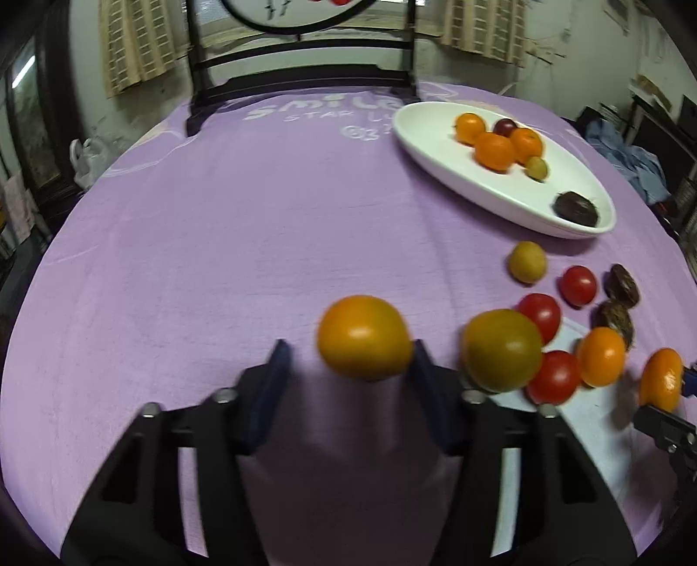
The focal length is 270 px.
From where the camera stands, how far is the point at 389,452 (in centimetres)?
9.5

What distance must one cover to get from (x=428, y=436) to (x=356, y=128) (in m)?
0.290

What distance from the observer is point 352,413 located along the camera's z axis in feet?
0.347

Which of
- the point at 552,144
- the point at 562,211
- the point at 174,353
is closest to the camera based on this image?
the point at 174,353

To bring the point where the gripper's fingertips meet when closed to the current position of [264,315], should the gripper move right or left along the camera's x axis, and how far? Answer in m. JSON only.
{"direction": "left", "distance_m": 0.043}

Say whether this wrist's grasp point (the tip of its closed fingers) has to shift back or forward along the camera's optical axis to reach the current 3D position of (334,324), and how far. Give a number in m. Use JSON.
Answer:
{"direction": "back", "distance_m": 0.030}

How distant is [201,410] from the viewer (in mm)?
66

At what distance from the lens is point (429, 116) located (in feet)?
0.877

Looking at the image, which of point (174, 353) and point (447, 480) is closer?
point (447, 480)

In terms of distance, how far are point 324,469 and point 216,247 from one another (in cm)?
14.4

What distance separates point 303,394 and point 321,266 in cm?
7.2

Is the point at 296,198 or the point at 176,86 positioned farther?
the point at 176,86

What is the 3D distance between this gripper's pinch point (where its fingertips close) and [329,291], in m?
0.031

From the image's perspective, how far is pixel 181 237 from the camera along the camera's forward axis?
0.546 feet

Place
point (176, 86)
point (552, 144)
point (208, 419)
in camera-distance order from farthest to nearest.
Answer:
point (176, 86) > point (552, 144) > point (208, 419)

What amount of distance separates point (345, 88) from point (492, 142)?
11.65 inches

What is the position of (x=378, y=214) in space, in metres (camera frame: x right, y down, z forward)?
(0.021, -0.043, 0.179)

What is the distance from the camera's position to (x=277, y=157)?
0.747 ft

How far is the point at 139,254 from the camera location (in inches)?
6.14

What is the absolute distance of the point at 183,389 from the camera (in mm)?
106

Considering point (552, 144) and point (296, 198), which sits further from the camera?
point (552, 144)

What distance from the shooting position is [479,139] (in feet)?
0.704

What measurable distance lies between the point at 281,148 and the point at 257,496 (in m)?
0.274

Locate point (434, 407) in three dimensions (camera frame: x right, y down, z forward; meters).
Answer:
(0.029, 0.043, 0.078)

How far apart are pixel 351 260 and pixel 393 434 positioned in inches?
3.82

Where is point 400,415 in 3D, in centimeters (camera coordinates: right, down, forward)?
(2.3, 6.1, 10.5)

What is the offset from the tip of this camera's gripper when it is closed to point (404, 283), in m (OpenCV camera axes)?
(0.031, -0.031, 0.015)
